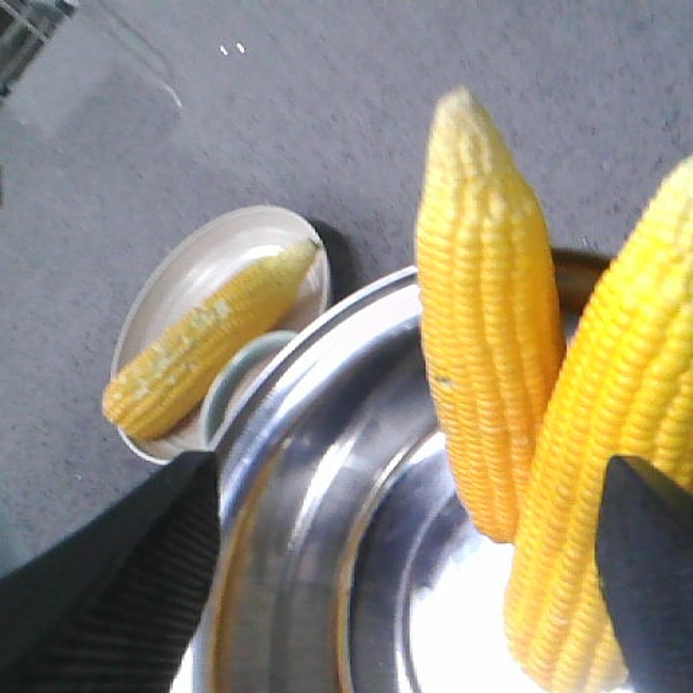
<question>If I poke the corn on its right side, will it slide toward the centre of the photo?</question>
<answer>yes</answer>
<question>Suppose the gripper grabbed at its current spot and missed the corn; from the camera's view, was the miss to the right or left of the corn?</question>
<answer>left</answer>
